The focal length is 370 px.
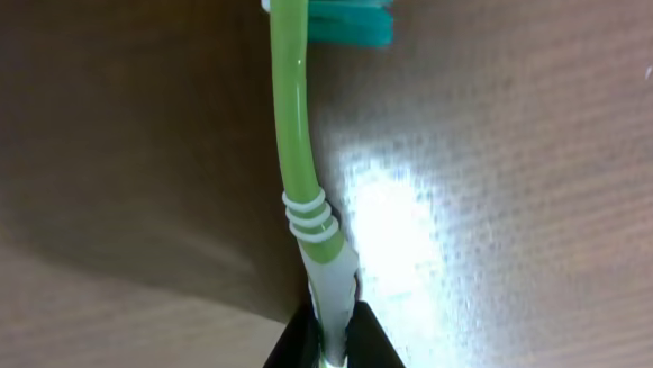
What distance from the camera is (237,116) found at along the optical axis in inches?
2.64

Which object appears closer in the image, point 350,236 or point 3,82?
point 3,82

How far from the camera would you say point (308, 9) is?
5.9cm

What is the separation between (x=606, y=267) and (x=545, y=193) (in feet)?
0.13

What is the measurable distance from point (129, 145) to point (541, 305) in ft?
0.38

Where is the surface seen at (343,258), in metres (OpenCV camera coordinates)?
(0.004, 0.017, 0.084)

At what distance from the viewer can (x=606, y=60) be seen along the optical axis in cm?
7.1

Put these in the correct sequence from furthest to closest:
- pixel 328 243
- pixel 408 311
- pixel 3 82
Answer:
1. pixel 408 311
2. pixel 328 243
3. pixel 3 82

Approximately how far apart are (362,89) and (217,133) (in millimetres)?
28

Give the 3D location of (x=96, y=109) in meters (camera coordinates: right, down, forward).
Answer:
(-0.040, -0.013, 0.063)

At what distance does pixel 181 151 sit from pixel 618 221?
0.352 ft

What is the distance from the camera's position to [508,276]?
99mm

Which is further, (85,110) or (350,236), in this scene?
(350,236)

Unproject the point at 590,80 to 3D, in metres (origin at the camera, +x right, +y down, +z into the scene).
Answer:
(0.053, -0.021, 0.073)

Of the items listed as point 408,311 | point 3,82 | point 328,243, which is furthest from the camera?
point 408,311

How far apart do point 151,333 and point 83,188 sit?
1.71 inches

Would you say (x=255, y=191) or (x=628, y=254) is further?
(x=628, y=254)

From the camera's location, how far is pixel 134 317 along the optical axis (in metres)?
0.09

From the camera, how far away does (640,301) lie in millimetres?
113

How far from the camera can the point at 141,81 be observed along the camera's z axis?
0.06m

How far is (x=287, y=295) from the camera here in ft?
0.30

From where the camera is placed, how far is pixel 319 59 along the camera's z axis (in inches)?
2.50

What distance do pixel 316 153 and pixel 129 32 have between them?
0.04 meters
